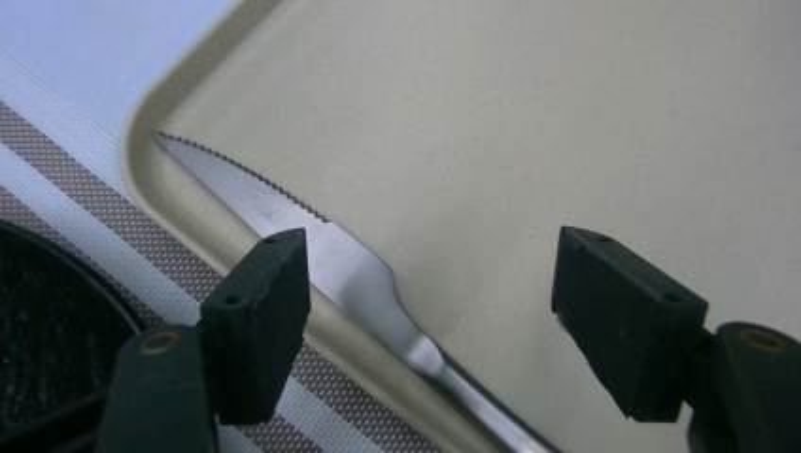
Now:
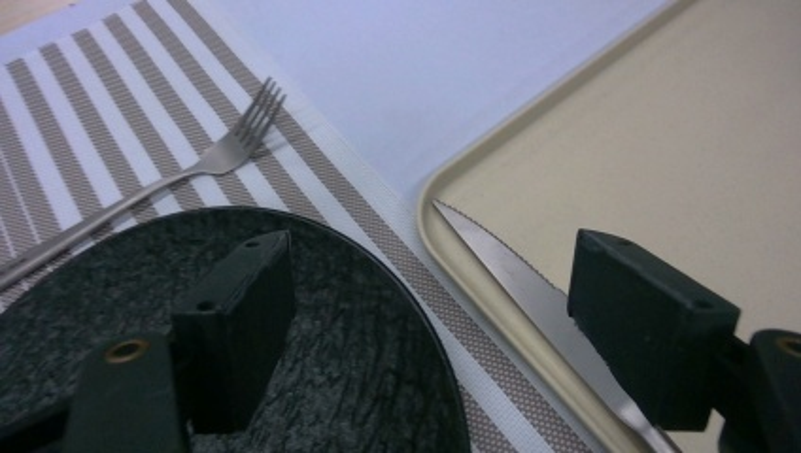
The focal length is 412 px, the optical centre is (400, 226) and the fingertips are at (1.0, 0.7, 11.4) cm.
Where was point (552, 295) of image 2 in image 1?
[322, 231]
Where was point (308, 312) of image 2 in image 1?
out of view
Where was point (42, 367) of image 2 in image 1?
out of view
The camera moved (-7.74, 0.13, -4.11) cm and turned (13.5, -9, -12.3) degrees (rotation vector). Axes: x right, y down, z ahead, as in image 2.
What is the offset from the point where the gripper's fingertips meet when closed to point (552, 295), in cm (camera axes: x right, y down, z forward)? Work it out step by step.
Same point in image 1: (322, 231)
Lens distortion: small
Corrected for the turn = (322, 231) rotated by (-13.5, 9, 12.3) degrees = (376, 318)
Parallax in x = 376 - 552 = -176 px
Pixels from centre = 376 - 400 = -24 px
Depth = (focal length * move right - pixels from centre * move ahead) / parallax = (412 * (-7.74) - (-24) * (-4.11)) / (-176) = (-3188.88 - 98.64) / (-176) = -3287.52 / (-176) = 18.7 cm
Right of the camera = (x - centre x) * depth / focal length = (552 - 400) * 18.7 / 412 = 6.9 cm
Down from the camera = (y - centre y) * depth / focal length = (295 - 226) * 18.7 / 412 = 3.1 cm
From the fingertips = (right, down, depth) - fingertips = (6.9, 3.1, 18.7) - (1.0, 0.7, 11.4) = (5.9, 2.4, 7.3) cm
Between the fingers? no
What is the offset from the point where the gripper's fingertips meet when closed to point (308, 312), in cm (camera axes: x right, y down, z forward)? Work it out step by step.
Same point in image 1: out of view, so can't triangulate
Depth by eye ~ 17.6 cm
Right of the camera = (x - centre x) * depth / focal length = (308 - 400) * 17.6 / 412 = -3.9 cm
Down from the camera = (y - centre y) * depth / focal length = (312 - 226) * 17.6 / 412 = 3.7 cm
From the fingertips = (right, down, depth) - fingertips = (-3.9, 3.7, 17.6) - (1.0, 0.7, 11.4) = (-4.9, 3.0, 6.2) cm
Between the fingers? no
